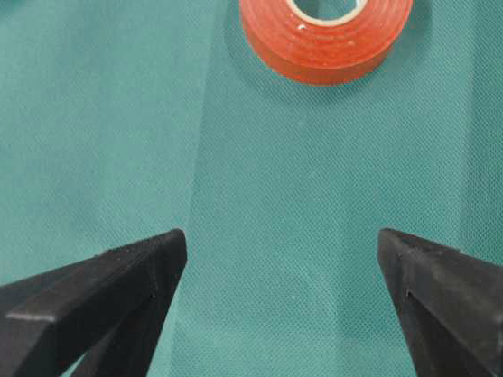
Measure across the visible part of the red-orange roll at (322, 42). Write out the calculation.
True size ~ 6.1 cm
Endpoints: (249, 42), (394, 42)
Size in pixels = 394 - 249 = 145 px
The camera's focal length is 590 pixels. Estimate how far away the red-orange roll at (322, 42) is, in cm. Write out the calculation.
Distance = focal length * true size / size in pixels = 590 * 6.1 / 145 = 24.8 cm
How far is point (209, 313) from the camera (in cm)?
24.4
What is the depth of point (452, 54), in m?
0.263
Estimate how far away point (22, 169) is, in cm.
25.1
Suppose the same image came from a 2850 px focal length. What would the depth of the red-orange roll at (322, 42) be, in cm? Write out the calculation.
Distance = focal length * true size / size in pixels = 2850 * 6.1 / 145 = 119.9 cm
